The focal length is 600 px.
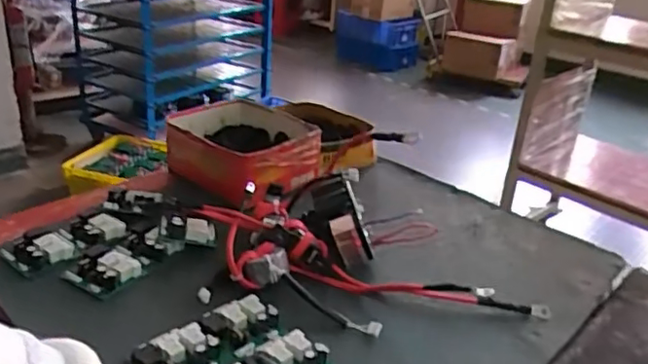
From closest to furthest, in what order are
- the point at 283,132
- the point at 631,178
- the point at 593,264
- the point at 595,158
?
1. the point at 593,264
2. the point at 283,132
3. the point at 631,178
4. the point at 595,158

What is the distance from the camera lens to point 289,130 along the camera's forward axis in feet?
3.861

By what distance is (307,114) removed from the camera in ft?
4.416

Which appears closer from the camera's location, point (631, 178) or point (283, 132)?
point (283, 132)

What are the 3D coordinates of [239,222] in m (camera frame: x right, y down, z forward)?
(-0.132, 0.063, 0.945)

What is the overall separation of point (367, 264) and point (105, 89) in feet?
6.832

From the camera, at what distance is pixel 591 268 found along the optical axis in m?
1.012

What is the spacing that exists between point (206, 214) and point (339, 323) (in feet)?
0.941

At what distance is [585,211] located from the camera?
2.574 metres

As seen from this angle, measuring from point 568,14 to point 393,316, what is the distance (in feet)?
6.055

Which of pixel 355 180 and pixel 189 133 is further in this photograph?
pixel 189 133

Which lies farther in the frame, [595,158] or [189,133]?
[595,158]

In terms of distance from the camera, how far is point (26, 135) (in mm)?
2641

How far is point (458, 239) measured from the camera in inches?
42.01

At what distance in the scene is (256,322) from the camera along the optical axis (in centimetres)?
77.9

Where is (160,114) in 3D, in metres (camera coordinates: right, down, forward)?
(-0.680, -0.280, 2.493)

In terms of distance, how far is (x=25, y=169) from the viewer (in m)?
2.461

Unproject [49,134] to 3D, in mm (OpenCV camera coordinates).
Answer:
(-1200, -206, 2626)

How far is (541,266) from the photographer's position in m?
0.992

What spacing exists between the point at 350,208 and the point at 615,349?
41.9 centimetres

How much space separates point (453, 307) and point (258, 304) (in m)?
0.287

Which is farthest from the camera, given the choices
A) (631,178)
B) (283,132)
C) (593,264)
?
(631,178)

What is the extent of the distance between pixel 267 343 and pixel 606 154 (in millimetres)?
2214
